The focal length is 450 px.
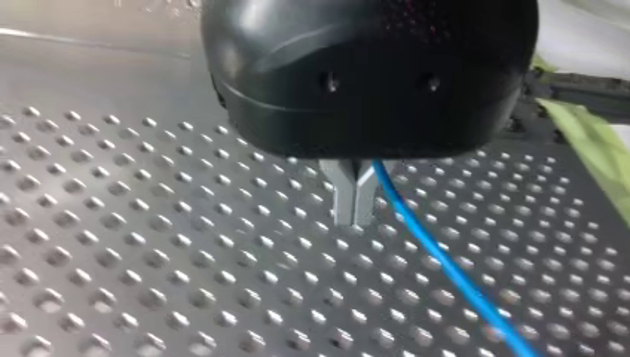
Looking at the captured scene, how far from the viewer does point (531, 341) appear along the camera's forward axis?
0.747 ft

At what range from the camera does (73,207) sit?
0.21 meters

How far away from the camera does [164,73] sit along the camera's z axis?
293 mm

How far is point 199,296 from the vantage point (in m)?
0.20

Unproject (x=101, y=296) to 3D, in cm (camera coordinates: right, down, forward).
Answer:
(-9.2, 4.4, 19.0)

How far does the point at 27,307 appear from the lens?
180 millimetres

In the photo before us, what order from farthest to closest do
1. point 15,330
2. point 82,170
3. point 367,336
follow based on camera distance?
point 82,170, point 367,336, point 15,330

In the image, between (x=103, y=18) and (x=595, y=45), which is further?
(x=595, y=45)

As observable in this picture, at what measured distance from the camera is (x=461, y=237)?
0.26 m

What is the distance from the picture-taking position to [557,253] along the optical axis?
273 mm

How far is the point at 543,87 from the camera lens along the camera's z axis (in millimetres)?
409

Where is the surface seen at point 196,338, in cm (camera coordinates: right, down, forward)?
(-5.1, 6.1, 18.8)

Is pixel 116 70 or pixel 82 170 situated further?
pixel 116 70

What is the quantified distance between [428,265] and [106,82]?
21.8 centimetres

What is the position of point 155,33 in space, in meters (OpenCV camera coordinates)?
(-0.116, -0.112, 0.318)

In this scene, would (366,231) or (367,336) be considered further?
(366,231)

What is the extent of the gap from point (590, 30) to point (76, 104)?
1.821 ft

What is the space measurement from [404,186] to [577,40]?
36.0 cm

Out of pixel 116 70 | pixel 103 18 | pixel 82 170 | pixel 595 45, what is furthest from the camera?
pixel 595 45

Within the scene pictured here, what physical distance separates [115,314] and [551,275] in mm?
230

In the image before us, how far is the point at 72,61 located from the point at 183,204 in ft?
0.42

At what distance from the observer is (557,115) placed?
0.38 meters

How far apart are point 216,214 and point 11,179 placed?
9.7 centimetres
